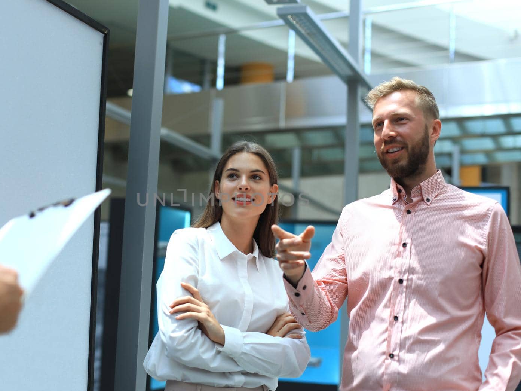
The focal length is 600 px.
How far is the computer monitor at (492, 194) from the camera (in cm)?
416.4
